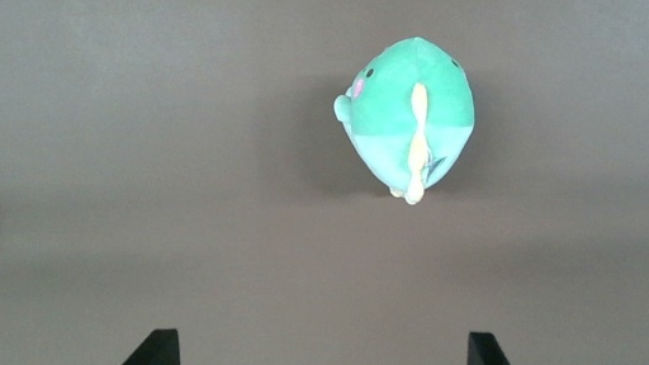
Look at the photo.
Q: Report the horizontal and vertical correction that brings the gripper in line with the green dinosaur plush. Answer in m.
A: Relative to where the gripper currently aims, the green dinosaur plush lies 0.048m to the right and 0.074m up.
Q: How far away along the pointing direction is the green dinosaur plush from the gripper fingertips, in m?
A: Counting only the direction the gripper points, the green dinosaur plush is ahead of the jaw tips by 0.221m.
